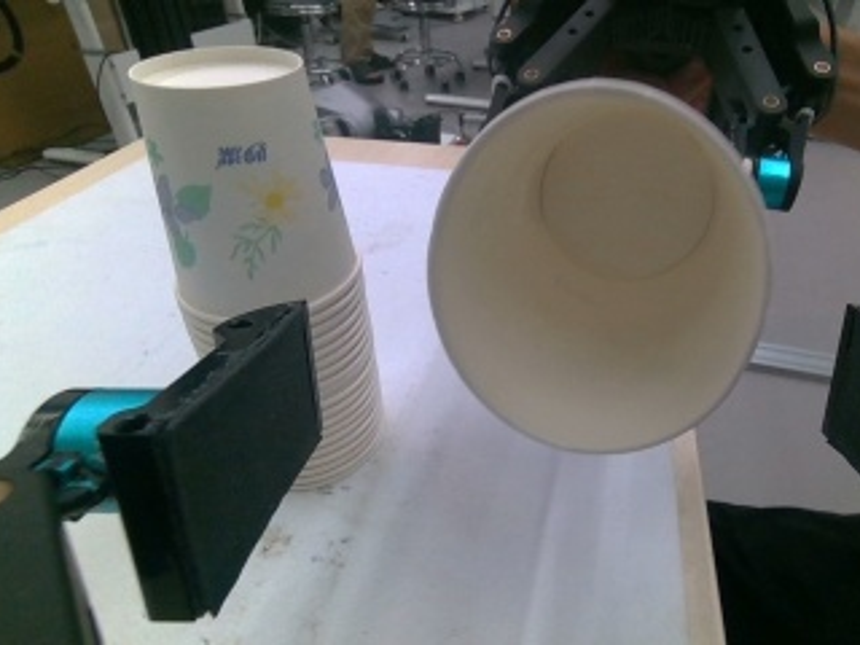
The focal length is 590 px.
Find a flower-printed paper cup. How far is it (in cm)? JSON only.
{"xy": [259, 237], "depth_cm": 20.1}
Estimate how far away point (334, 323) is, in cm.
23.2
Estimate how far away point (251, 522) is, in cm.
7.7
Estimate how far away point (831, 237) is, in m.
1.988
